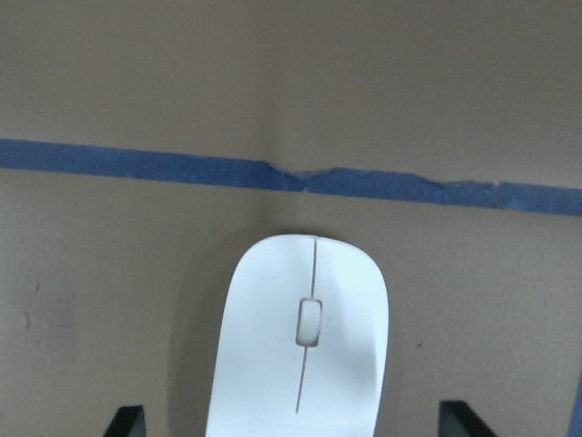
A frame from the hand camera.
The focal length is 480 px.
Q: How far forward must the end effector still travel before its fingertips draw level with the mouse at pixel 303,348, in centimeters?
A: 0.6 centimeters
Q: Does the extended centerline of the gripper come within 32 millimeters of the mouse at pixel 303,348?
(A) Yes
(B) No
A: (A)
